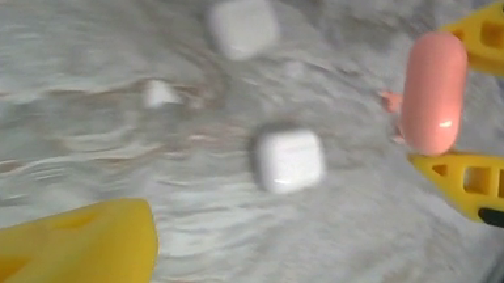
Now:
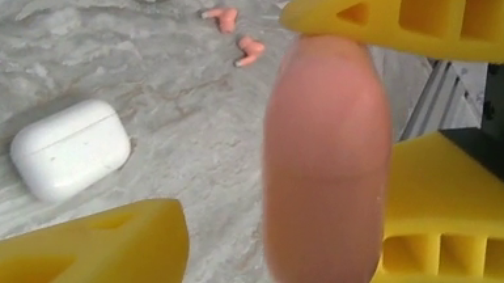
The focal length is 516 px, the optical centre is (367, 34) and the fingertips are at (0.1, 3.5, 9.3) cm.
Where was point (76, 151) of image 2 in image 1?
[293, 161]
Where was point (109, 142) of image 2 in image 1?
[311, 163]
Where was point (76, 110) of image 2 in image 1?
[298, 133]
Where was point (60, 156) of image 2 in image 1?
[284, 160]
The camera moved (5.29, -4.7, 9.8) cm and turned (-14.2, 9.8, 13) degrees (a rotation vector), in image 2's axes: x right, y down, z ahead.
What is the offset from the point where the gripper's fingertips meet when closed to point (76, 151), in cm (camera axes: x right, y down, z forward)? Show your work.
In image 1: (293, 161)
Lens distortion: small
Corrected for the turn = (293, 161) rotated by (14.2, -9.8, -13) degrees = (221, 57)
Shift in x = 221 - 76 = 145 px
Pixels from centre = 221 - 367 = -146 px
Depth = (focal length × move right - pixels from centre × move ahead) / shift = (516 × 5.29 - (-146) × 9.8) / 145 = (2729.64 - (-1430.8)) / 145 = 4160.44 / 145 = 28.7 cm
Right of the camera ≈ -16.4 cm
Down from the camera ≈ 6.6 cm
Offset = (right, down, depth) - fingertips = (-16.4, 6.6, 28.7) - (0.1, 3.5, 9.3) = (-16.5, 3.1, 19.4) cm
Is that point where the fingertips would close? no
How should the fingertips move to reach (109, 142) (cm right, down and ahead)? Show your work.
In image 1: (311, 163)
Lens distortion: small
Corrected for the turn = (311, 163) rotated by (14.2, -9.8, -13) degrees = (239, 54)
Shift in x = 239 - 109 = 130 px
Pixels from centre = 239 - 367 = -128 px
Depth = (focal length × move right - pixels from centre × move ahead) / shift = (516 × 5.29 - (-128) × 9.8) / 130 = (2729.64 - (-1254.4)) / 130 = 3984.04 / 130 = 30.6 cm
Right of the camera ≈ -15.5 cm
Down from the camera ≈ 6.4 cm
Offset = (right, down, depth) - fingertips = (-15.5, 6.4, 30.6) - (0.1, 3.5, 9.3) = (-15.6, 2.9, 21.3) cm
Is that point where the fingertips would close? no
